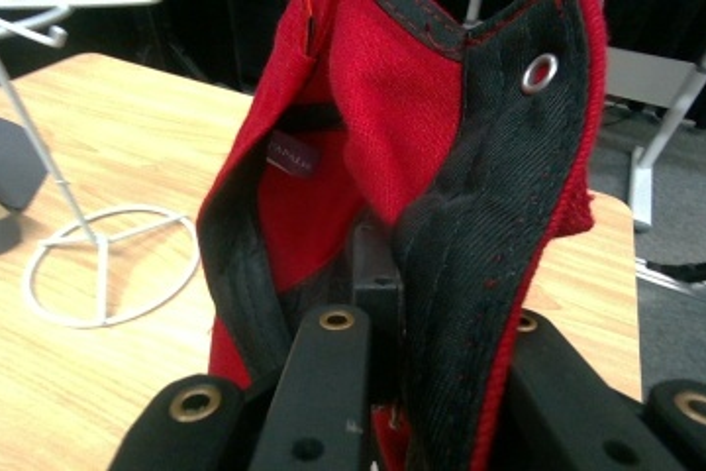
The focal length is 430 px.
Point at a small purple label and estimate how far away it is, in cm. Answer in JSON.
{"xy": [293, 156], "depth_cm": 14.9}
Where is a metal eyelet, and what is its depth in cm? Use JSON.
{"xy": [542, 71], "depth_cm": 7.2}
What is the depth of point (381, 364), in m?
0.083
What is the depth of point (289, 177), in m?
0.154
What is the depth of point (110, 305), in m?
0.331
